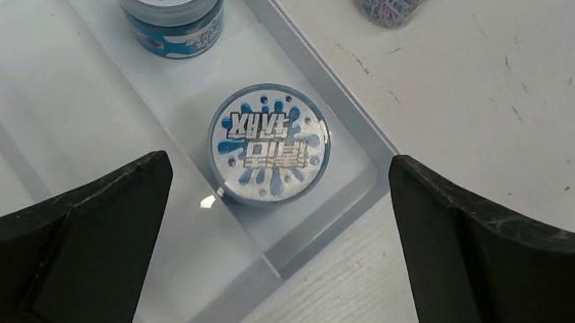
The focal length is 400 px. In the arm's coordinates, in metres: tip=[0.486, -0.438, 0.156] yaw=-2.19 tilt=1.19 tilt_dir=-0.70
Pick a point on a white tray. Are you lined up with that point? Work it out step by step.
White tray: pixel (73, 101)
Where the gripper would land, going straight down: (261, 182)
Offset right in the image ~ -0.117 m
Offset up in the image ~ 0.059 m
Image right, in the arm's axes = (cos(yaw), sin(yaw)) = (cos(-2.19), sin(-2.19)) = (-0.580, -0.814)
Image up, in the arm's axes = (-sin(yaw), cos(yaw)) = (0.814, -0.580)
Move = offset right * image right + offset up * image up = -0.117 * (-0.580, -0.814) + 0.059 * (0.814, -0.580) = (0.116, 0.061) m
Goal = tip + move = (0.486, -0.438) + (0.116, 0.061) = (0.602, -0.377) m
Distance to move = sqrt(0.116**2 + 0.061**2) = 0.131 m
Lined up (within 0.02 m)? 0.131 >= 0.02, so no
